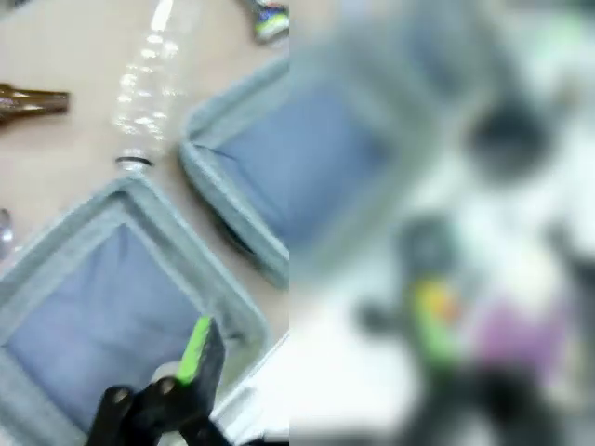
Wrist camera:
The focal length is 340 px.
[request] please estimate depth for the black can at pixel (271, 19)
Roughly is fine.
[reply] around 42 cm
[request] In three-dimensional space, how far apart are the black can at pixel (271, 19) and the spot at (31, 167)? Roughly is fine.
[reply] around 37 cm
[request] The spot at (19, 118) and the spot at (254, 229): distance? Roughly is fine.
[reply] around 31 cm
[request] what is distance of the spot at (31, 167) to the camera
Roughly is fine.
[reply] around 29 cm
[request] Please report the distance between the lens and the spot at (19, 118). Roughly is fine.
[reply] around 28 cm
[request] Please report the distance between the lens and the spot at (254, 229). Roughly is fine.
[reply] around 31 cm
